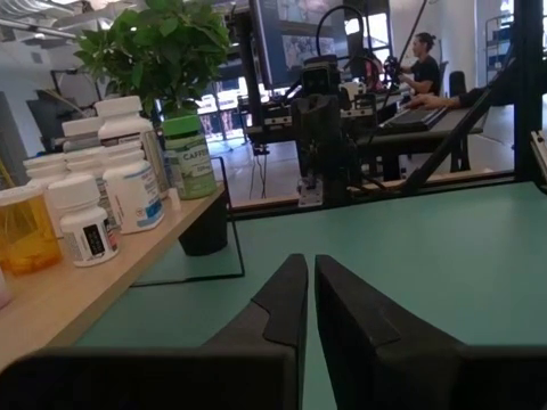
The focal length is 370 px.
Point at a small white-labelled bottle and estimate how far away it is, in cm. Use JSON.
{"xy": [132, 189], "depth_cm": 33.7}
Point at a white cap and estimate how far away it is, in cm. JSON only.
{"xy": [74, 191], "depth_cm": 27.5}
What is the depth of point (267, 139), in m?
1.346
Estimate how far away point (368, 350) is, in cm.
6.1
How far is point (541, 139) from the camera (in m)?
0.657
